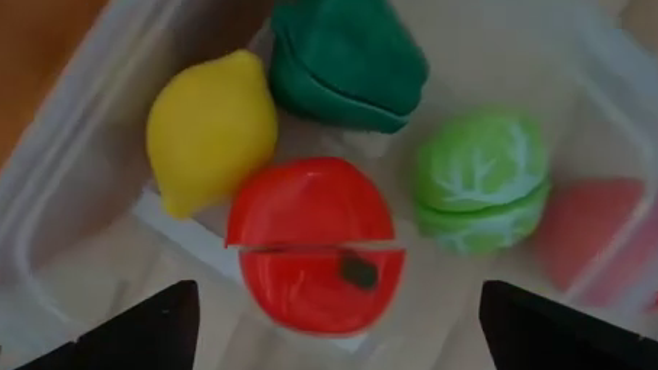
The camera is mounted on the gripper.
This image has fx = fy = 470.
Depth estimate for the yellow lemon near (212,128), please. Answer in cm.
14.6
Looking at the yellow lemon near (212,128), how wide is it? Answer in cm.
4.3
